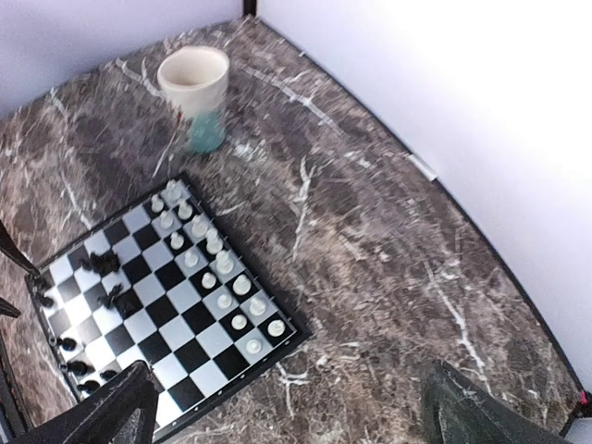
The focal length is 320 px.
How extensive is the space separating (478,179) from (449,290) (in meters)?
0.186

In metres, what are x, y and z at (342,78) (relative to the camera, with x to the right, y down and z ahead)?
(0.112, -0.293, 0.592)

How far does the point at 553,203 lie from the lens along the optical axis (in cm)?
33.8

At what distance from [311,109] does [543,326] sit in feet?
1.839

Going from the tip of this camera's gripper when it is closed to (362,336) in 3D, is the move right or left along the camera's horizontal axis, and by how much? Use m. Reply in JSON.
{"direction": "right", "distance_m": 0.092}

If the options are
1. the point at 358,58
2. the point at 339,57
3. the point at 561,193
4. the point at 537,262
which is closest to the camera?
the point at 561,193

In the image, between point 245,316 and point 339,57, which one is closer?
point 245,316

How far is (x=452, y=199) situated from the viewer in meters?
0.493

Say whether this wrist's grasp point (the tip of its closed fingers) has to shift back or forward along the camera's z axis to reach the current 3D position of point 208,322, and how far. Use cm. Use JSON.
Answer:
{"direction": "forward", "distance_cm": 25.0}

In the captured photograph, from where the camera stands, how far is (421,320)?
15.19 inches

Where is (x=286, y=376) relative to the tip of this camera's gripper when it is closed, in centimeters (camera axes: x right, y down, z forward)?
(-0.2, 12.7, 24.6)

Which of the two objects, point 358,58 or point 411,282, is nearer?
point 411,282

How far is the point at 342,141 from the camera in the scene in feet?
1.673

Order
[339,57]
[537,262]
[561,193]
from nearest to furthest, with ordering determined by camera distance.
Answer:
[561,193] < [537,262] < [339,57]

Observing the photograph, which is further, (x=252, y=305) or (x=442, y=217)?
(x=442, y=217)

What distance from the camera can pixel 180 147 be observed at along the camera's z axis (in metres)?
0.470

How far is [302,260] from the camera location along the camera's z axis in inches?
16.05

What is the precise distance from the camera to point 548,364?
36.3 cm

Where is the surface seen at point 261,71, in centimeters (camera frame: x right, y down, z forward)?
(-5.1, -29.8, 57.7)

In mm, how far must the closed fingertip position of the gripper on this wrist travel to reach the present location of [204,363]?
267

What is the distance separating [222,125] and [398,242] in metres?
0.306

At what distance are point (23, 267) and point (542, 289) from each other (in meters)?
0.677

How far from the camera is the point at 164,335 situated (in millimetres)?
329

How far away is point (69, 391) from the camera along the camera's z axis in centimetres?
29.1

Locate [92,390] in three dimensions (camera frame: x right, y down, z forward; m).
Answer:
(-0.219, 0.188, 0.275)

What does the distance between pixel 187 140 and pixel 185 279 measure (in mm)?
205

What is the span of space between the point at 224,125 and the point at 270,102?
12.3 cm
